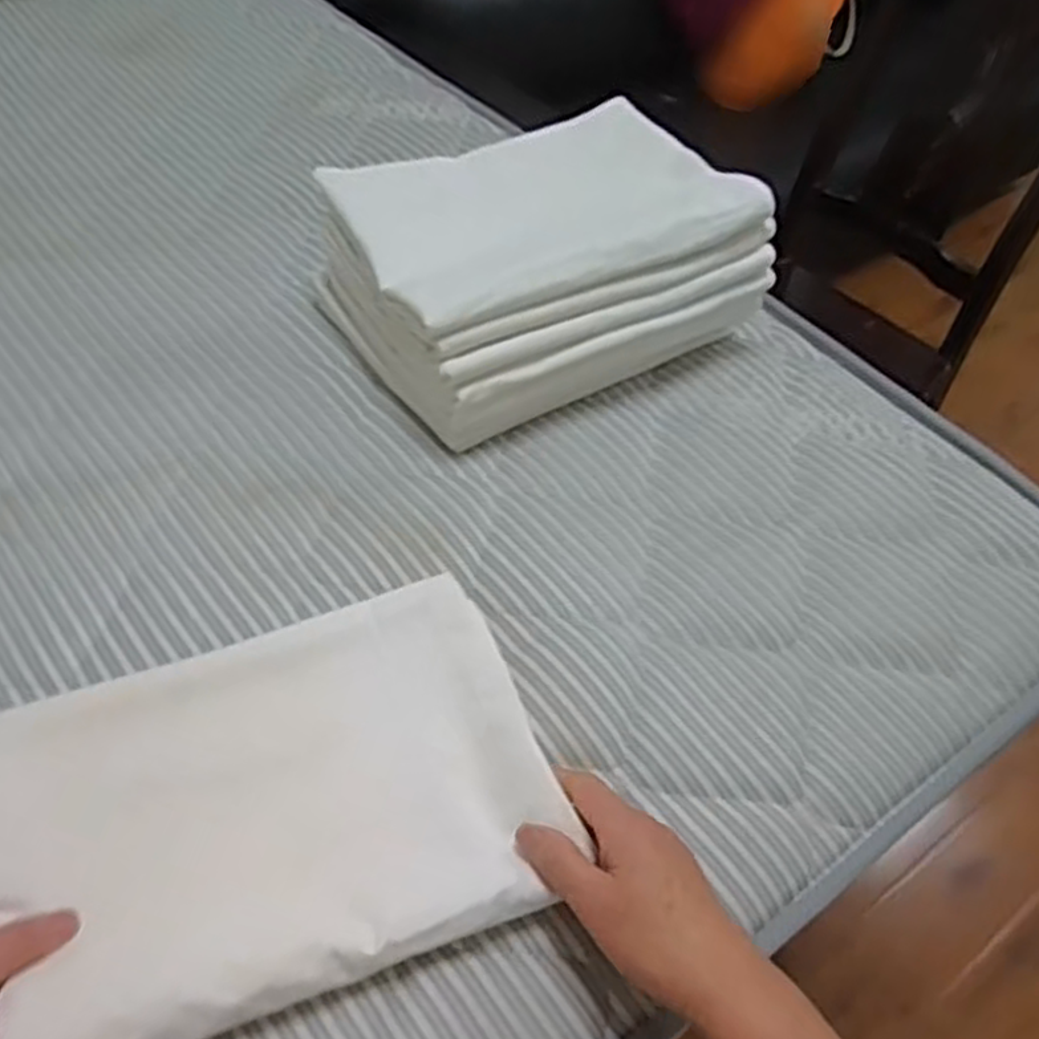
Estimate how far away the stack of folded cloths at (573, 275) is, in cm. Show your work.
Edge pixels: (318, 304), (774, 197)
Actual size ~ 36.3 cm
Size in the image = sqrt((774 - 318)**2 + (304 - 197)**2) = 468 px
Focal length ~ 890 px
Depth = focal length * actual size / size in the image = 890 * 36.3 / 468 = 69.0 cm
